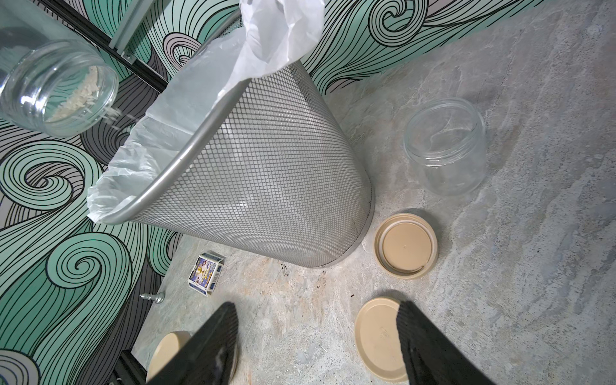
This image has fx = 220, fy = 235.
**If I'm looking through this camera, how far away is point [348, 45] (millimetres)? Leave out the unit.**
503

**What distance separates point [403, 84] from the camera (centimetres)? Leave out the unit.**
45.4

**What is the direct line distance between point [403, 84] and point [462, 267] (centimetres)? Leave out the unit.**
35.2

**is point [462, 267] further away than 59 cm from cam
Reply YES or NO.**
NO

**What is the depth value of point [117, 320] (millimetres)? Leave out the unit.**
640

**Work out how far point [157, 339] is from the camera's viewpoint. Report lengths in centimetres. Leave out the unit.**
55.3

